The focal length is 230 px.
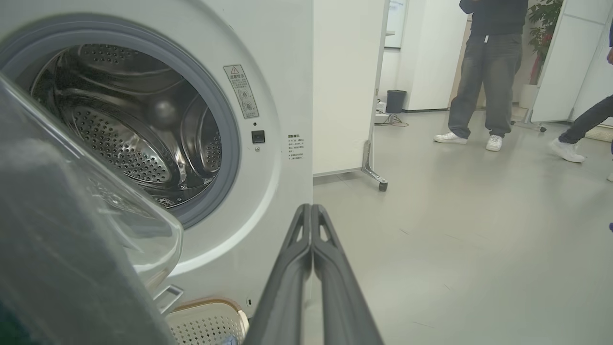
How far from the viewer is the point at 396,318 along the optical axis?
0.62 meters

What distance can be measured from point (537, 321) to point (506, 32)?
6.329 ft

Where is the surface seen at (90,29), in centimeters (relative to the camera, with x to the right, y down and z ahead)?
(-26.6, -19.0, 27.4)

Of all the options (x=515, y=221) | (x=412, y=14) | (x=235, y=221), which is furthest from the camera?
(x=412, y=14)

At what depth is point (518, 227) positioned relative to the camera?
38.24 inches

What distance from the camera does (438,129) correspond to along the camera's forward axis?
2518mm

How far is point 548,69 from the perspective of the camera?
2.38 m

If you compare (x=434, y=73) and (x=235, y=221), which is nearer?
(x=235, y=221)

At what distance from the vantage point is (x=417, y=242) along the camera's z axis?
0.89 meters

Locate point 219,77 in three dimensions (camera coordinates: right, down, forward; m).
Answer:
(-0.131, -0.160, 0.353)

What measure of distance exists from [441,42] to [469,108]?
160.9 centimetres

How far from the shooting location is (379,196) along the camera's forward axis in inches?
47.67

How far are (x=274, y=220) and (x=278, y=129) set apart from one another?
186 millimetres

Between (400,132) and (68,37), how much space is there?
2506 millimetres

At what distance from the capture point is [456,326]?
59.1 centimetres

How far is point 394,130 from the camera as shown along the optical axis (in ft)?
8.16

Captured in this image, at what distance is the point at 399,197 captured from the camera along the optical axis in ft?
3.94

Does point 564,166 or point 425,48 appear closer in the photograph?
point 564,166

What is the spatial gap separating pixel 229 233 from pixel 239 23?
369 mm

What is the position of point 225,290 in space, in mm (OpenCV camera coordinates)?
(-178, 235, 517)

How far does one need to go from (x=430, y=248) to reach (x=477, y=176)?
885 millimetres

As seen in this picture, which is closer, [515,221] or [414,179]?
[515,221]

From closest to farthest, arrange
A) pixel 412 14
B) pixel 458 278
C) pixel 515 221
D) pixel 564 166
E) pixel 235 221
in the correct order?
pixel 235 221, pixel 458 278, pixel 515 221, pixel 564 166, pixel 412 14
